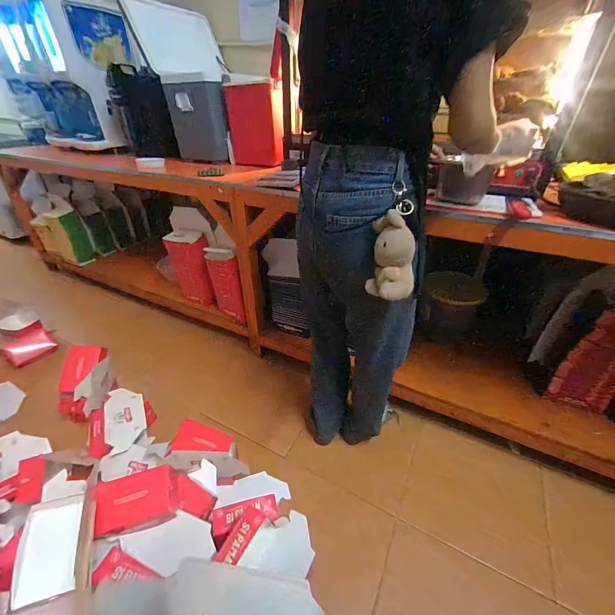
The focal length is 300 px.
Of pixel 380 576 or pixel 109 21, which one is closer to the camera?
pixel 380 576

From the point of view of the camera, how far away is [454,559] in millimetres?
869

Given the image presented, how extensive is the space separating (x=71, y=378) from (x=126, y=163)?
5.301ft

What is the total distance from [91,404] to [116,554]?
66.3 centimetres

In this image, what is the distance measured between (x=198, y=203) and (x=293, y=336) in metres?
1.52

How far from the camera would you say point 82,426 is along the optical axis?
1.11 m

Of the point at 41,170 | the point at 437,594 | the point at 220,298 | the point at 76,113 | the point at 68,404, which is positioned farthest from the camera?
the point at 41,170

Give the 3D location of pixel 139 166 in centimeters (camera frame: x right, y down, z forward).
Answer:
(-81.2, -68.2, 145.2)

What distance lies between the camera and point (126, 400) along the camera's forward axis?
43.98 inches

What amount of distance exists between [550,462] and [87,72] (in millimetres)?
2618

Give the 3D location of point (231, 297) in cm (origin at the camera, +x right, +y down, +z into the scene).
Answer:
(-36.3, -4.9, 143.2)

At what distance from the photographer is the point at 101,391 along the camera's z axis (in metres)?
1.16

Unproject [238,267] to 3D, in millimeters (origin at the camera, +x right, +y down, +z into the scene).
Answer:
(-294, -173, 1290)

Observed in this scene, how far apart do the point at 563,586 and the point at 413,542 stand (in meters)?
0.37

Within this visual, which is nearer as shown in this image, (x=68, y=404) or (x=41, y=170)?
(x=68, y=404)

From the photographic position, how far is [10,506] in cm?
85.0

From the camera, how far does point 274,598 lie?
0.38m

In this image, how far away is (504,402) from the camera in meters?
0.94

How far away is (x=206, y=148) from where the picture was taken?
1.44m

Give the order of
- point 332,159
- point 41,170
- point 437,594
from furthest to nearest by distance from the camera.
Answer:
1. point 41,170
2. point 437,594
3. point 332,159

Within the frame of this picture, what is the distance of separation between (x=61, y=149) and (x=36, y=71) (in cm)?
47.4

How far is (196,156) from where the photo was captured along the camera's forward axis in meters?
1.49

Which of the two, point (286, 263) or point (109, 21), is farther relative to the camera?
point (109, 21)
